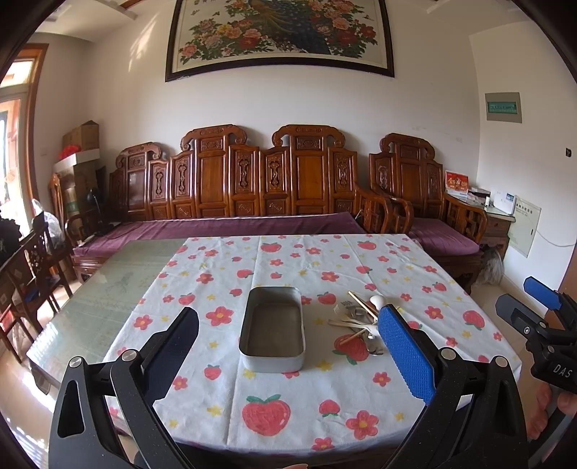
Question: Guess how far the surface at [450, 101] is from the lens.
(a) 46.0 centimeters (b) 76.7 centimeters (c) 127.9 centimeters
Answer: (c) 127.9 centimeters

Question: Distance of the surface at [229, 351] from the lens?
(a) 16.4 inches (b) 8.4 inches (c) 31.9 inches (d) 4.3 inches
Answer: (a) 16.4 inches

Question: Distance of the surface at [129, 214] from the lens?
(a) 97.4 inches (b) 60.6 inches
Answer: (b) 60.6 inches

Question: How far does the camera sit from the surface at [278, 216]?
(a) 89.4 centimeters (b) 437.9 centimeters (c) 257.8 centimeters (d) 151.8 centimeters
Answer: (d) 151.8 centimeters

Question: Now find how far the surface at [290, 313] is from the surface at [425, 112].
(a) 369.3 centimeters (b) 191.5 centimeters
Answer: (b) 191.5 centimeters

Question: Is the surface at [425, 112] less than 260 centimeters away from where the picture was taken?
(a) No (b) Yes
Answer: (b) Yes

